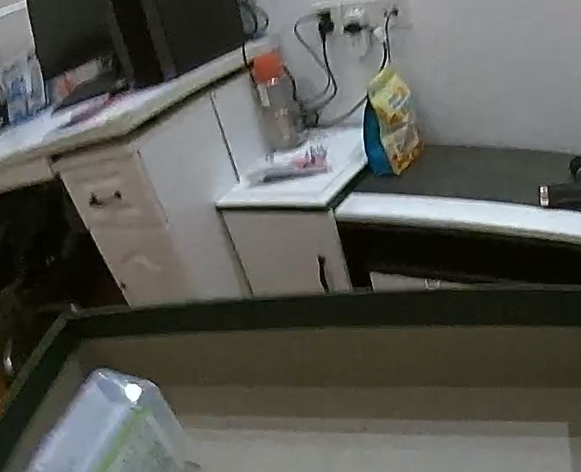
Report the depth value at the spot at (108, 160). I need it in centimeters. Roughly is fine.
roughly 109 centimeters

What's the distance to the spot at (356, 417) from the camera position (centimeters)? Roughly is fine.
roughly 22 centimeters

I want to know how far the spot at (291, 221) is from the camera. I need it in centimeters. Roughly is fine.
roughly 115 centimeters

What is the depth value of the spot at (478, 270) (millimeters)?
roughly 969 millimeters

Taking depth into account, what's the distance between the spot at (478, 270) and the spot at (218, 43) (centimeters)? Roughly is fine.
roughly 82 centimeters

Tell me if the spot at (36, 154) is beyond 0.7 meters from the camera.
yes

